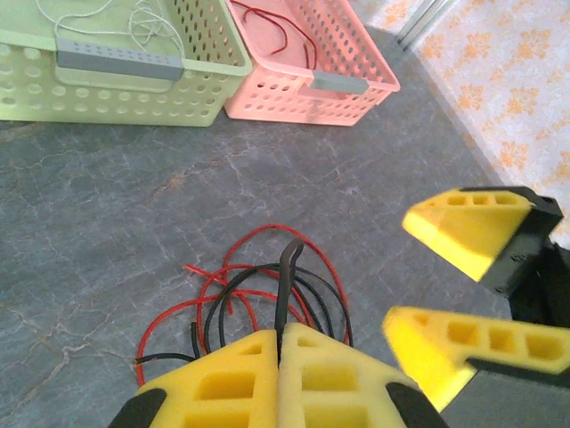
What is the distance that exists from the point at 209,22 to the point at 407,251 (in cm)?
32.3

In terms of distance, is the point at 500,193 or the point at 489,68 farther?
the point at 489,68

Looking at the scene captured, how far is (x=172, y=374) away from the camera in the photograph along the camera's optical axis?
0.221ft

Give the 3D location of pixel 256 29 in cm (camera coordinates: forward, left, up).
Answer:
(48.2, 3.3, 25.6)

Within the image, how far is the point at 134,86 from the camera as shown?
0.861 ft

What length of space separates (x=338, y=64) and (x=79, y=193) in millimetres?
378

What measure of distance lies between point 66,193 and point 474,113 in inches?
28.21

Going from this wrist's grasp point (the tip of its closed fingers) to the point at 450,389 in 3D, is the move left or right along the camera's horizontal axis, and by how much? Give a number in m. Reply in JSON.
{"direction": "right", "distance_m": 0.057}

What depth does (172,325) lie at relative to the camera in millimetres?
244

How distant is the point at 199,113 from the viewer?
0.324m

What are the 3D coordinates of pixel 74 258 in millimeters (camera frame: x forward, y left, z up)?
(235, 139, -29)

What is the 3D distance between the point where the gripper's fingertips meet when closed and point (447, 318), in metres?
0.074

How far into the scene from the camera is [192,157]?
12.80 inches

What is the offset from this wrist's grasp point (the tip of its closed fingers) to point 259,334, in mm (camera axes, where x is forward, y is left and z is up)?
(-9, 6, 6)

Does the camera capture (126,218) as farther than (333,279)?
No

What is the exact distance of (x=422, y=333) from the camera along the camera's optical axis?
0.131m

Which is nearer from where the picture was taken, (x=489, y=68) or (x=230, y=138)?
(x=230, y=138)

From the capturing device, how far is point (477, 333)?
0.125 metres

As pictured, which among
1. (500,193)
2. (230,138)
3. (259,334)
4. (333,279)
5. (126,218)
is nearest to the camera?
(259,334)

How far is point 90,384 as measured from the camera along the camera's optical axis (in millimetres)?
205

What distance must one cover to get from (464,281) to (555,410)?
356mm

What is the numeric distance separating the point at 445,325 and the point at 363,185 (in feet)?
1.024

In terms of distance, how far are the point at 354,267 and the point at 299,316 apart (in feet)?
0.296

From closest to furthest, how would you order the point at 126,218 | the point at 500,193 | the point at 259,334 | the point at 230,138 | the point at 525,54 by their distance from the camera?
the point at 259,334, the point at 500,193, the point at 126,218, the point at 230,138, the point at 525,54

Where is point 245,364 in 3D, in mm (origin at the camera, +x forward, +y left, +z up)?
(71, 7, -31)

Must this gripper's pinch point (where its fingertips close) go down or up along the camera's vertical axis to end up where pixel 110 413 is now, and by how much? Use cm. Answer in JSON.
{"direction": "down", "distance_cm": 8.2}

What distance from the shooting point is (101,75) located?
243mm
